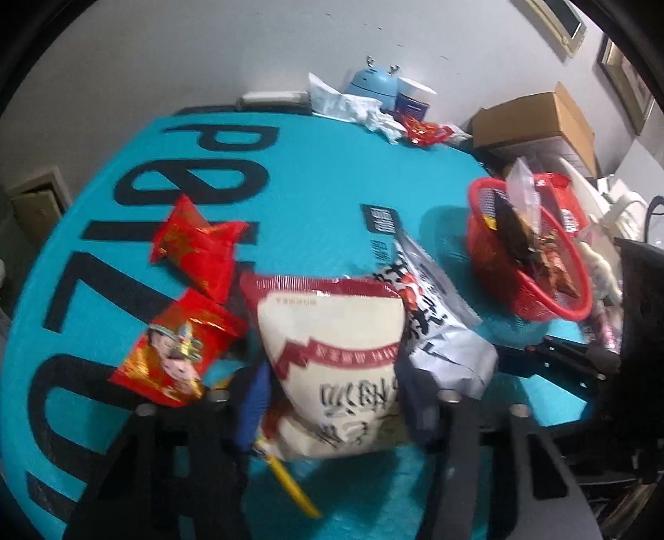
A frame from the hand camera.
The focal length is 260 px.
Looking at this photo, what's the depth of the cream snack bag near (332, 353)? [centimetres] Digits only. -> 9.4
What's the range from the camera to the point at (291, 113)? [centimetres] Digits only. -> 34.0
Next, the distance between the point at (291, 113) and the cream snack bag near (332, 353). [centimetres] Digits only. -> 38.9
How far from the camera would you say the point at (242, 449) is? [centimetres] Digits only. -> 6.2
For this image, determine the depth of the point at (130, 175). [centimetres] Digits only. -> 19.7
For this image, determine the depth of the point at (421, 180). [centimetres] Digits only. -> 29.5
Range to the point at (220, 319)? [centimetres] Digits only. -> 12.7
